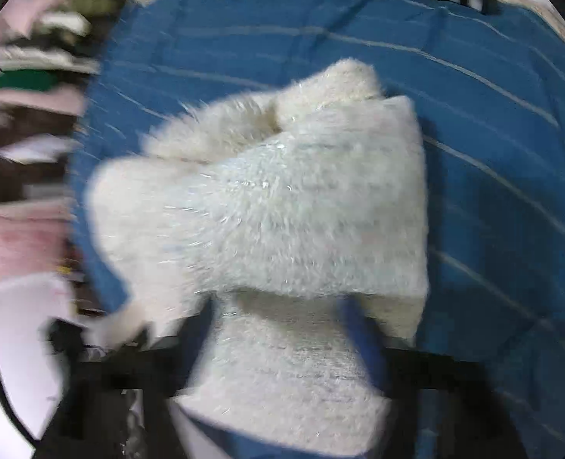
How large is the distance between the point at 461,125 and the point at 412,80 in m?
0.049

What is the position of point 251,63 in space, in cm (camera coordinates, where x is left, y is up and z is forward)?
(3.1, 17.0, 19.8)

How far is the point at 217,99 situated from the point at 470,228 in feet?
0.852

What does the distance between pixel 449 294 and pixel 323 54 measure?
0.700ft

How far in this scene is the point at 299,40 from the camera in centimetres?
17.1

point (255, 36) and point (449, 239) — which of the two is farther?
point (255, 36)

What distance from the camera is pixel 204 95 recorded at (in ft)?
0.766

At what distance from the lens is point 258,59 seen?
195 millimetres

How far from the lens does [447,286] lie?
0.427ft

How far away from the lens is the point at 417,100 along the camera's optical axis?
0.429 ft

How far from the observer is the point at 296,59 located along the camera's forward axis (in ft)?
0.575

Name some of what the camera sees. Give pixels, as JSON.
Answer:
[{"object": "sweater", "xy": [281, 212]}]

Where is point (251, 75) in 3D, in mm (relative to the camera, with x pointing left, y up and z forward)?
(30, 153, 199)

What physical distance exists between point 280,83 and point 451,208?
0.173 metres

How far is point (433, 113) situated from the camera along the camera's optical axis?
0.126 m

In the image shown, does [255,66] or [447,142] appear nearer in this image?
[447,142]

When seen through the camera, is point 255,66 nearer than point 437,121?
No

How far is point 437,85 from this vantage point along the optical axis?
12.1 centimetres
